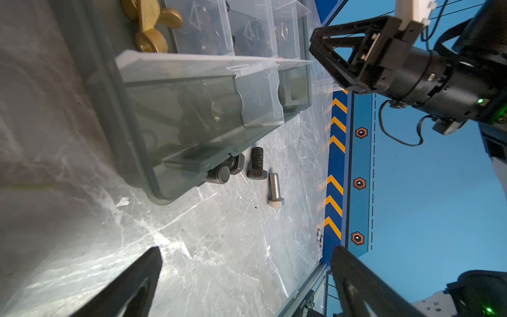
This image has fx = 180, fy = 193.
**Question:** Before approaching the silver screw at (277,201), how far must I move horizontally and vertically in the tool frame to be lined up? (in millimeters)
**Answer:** It's 51 mm to the right and 101 mm down.

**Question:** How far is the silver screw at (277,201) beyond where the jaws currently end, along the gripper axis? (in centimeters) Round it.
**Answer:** Looks like 16 cm.

